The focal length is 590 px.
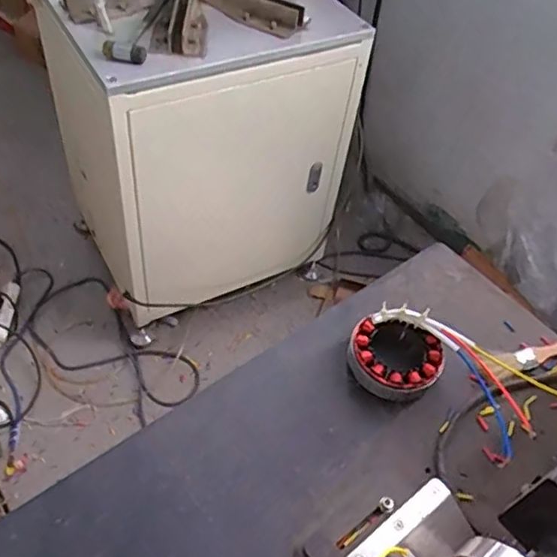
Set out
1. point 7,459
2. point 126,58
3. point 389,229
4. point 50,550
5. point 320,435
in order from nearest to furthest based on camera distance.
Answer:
point 50,550 → point 320,435 → point 126,58 → point 7,459 → point 389,229

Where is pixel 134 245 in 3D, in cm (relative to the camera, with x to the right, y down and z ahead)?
(-30.5, -6.9, 122.7)

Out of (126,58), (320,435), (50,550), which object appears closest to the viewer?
(50,550)

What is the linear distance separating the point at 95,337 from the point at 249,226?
0.497m

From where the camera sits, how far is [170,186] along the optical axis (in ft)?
3.791

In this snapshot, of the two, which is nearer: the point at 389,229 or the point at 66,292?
the point at 66,292

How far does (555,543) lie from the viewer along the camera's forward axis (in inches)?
16.56

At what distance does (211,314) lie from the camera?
1.502 m

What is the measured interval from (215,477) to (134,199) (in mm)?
744

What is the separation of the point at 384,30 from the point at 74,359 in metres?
1.228

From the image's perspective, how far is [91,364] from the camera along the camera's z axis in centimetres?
143.1

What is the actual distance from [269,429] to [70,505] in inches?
7.01

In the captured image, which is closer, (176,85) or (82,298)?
(176,85)

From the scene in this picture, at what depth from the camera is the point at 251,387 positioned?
1.804 feet

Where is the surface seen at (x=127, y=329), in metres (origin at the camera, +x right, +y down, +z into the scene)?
(-0.380, 0.130, 1.464)

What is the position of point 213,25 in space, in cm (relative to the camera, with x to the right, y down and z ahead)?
(-12.1, -47.1, 107.4)

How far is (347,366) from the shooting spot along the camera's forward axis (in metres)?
0.588

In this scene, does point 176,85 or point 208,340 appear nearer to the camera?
point 176,85

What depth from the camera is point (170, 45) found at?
996mm

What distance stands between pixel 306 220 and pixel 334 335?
0.861m

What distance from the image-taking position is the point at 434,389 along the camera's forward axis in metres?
0.574

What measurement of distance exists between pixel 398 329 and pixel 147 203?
0.701 m

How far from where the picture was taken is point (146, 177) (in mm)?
1103
